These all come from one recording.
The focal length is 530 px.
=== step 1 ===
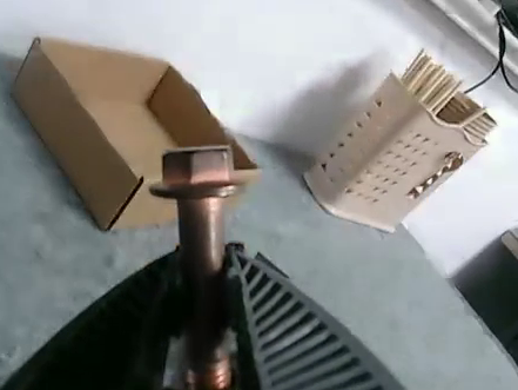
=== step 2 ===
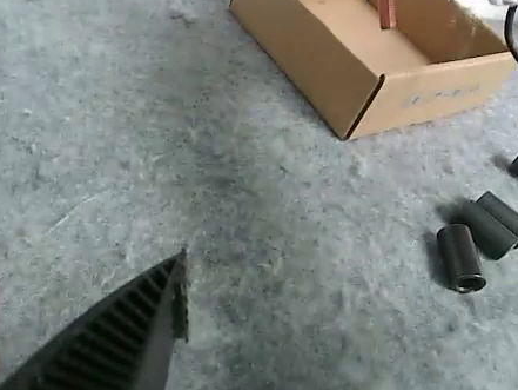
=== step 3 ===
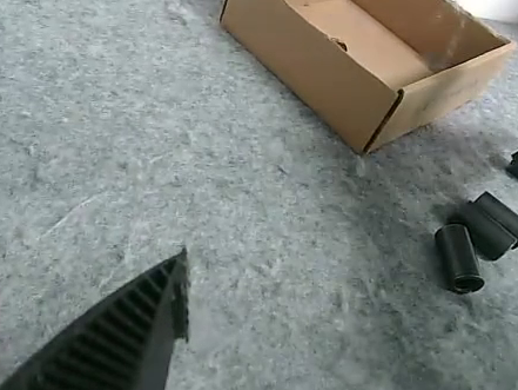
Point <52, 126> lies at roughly 28.0 centimeters from the camera.
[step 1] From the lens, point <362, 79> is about 65.9 centimeters away.
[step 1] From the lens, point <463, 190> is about 89.8 centimeters away.
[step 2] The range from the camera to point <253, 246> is 27.0 centimeters.
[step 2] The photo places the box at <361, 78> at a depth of 32.6 centimeters.
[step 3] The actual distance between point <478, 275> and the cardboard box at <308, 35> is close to 17.5 centimeters.
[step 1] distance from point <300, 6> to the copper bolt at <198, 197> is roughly 47.7 centimeters
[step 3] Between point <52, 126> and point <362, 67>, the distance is 18.4 centimeters.
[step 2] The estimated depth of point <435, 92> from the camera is 36.2 centimeters.
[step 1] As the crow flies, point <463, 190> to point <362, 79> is 34.3 centimeters.
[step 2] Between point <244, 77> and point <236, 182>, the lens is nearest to point <236, 182>.
